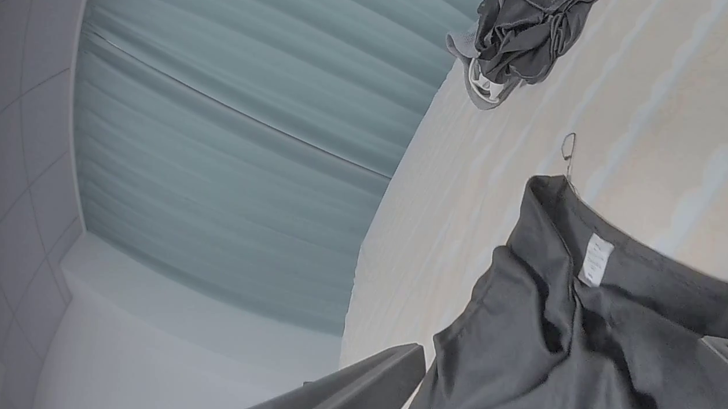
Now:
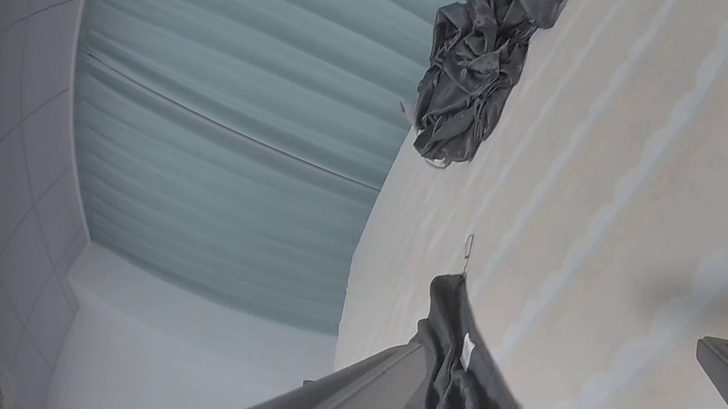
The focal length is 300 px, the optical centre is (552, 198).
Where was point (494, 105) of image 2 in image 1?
[576, 17]
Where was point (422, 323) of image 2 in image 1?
[499, 251]
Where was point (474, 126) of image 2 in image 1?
[550, 40]
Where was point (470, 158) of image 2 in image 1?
[544, 75]
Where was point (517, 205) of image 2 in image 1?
[648, 77]
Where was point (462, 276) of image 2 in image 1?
[564, 178]
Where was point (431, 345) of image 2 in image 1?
[520, 273]
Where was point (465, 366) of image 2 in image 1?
[594, 282]
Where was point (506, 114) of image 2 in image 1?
[592, 23]
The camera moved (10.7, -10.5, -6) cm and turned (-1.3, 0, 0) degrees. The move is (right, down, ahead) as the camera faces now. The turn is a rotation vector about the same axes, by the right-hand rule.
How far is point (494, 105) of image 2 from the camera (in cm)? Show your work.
Match in image 1: (576, 17)
Lens distortion: too large to triangulate
Depth ≈ 38.6 cm
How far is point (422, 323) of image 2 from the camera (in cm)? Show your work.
Match in image 1: (499, 251)
Lens distortion: too large to triangulate
Depth ≈ 31.4 cm
